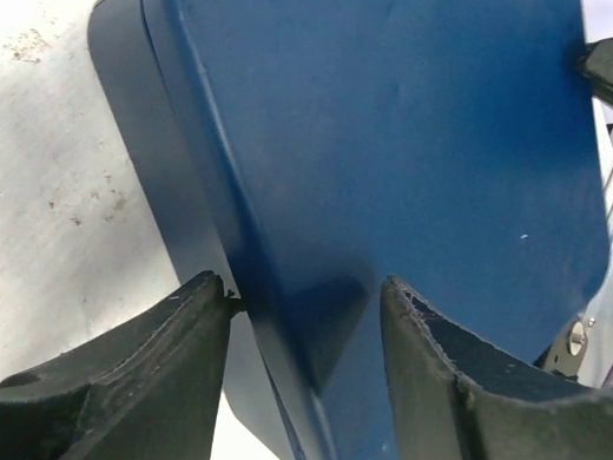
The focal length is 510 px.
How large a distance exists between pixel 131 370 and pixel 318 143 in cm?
8.2

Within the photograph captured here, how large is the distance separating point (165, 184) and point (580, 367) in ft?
1.411

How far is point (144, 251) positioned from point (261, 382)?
0.062 m

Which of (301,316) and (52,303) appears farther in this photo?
(52,303)

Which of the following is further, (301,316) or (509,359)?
(301,316)

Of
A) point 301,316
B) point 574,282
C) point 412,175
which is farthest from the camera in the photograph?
point 574,282

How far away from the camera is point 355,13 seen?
0.143 meters

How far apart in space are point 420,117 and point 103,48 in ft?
0.321

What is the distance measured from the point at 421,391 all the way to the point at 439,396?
0.012 meters

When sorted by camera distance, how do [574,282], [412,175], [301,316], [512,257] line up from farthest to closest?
1. [574,282]
2. [512,257]
3. [412,175]
4. [301,316]

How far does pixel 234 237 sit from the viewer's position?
0.132m

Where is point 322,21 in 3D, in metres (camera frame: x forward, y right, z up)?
(0.139, 0.004, 0.057)

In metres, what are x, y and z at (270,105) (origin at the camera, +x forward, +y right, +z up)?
(0.130, -0.009, 0.032)

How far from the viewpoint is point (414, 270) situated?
0.159m

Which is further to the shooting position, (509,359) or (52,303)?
(52,303)

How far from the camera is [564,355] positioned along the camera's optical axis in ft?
1.383

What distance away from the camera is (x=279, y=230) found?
0.133 metres

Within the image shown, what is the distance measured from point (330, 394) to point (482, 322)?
7.0cm

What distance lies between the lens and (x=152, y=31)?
0.399ft

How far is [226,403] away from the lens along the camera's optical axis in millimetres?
209

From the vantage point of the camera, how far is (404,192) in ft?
0.505

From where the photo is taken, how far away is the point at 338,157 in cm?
14.5

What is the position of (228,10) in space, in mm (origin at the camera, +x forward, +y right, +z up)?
(121, -19, 53)
